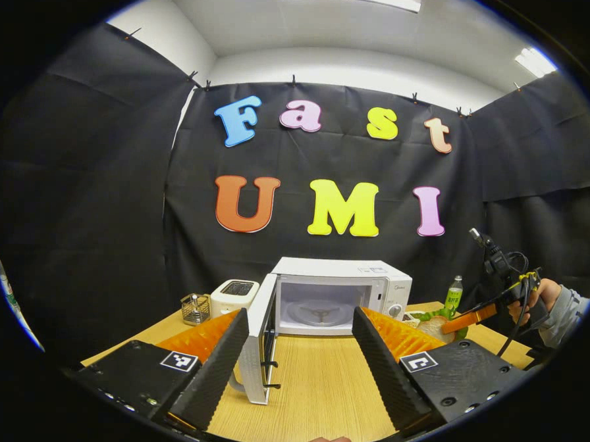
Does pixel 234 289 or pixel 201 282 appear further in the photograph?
pixel 201 282

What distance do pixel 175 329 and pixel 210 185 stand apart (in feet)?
2.370

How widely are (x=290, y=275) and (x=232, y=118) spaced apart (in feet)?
3.176

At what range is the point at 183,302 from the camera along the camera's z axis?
1.799 ft

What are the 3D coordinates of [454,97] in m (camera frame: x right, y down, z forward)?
(1.199, -1.082, 0.981)

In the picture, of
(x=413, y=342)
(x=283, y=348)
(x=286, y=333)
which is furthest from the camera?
(x=286, y=333)

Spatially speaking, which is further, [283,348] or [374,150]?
[374,150]

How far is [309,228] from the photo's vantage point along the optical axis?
36.90 inches

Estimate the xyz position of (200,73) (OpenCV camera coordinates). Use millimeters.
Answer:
(-627, -1068, 932)

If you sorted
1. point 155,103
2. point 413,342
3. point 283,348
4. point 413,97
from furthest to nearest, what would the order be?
point 413,97 > point 155,103 > point 283,348 > point 413,342

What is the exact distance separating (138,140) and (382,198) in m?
1.176

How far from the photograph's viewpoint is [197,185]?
0.929m

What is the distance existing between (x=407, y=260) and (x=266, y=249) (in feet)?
2.163

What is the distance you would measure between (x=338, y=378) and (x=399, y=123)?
1298 millimetres

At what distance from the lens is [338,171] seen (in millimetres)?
966

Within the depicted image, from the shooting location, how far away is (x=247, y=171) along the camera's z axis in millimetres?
957

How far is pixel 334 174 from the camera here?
37.97 inches

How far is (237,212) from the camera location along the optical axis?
3.055ft

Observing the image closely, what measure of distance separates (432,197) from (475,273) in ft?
1.897

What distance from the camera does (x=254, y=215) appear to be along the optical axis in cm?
93.4

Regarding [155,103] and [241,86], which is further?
[241,86]

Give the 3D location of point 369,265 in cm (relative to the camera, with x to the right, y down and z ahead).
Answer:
(24.9, 17.1, 66.6)

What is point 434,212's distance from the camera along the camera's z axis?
0.885 metres
